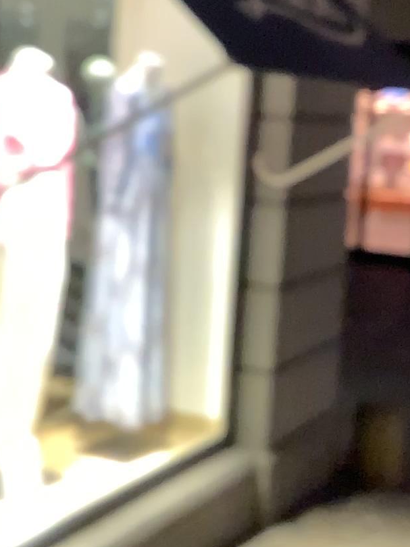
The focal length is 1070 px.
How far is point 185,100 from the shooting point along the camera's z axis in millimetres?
4834

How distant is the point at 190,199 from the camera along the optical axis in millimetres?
4911

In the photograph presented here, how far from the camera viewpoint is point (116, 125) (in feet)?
15.2

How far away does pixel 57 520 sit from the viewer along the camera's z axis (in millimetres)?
3976

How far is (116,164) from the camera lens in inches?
182

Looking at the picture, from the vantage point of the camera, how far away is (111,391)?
4.82 meters

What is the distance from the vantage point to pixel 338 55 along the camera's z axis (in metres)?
3.62

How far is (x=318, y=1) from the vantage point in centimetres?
435
